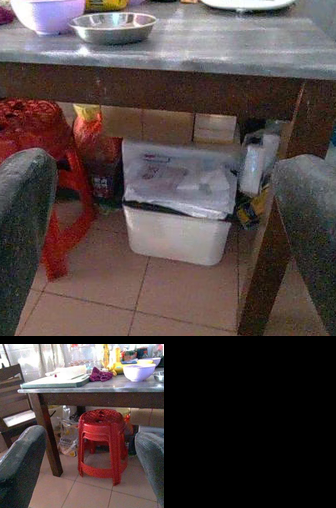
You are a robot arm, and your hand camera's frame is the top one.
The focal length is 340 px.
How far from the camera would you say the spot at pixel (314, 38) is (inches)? 24.1
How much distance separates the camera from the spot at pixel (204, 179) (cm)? 97.4
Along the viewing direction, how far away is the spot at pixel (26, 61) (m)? 0.522
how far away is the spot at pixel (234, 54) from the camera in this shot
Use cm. 51.0
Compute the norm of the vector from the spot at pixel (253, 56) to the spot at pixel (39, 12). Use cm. 37.1
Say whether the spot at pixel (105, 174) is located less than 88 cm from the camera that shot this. nope
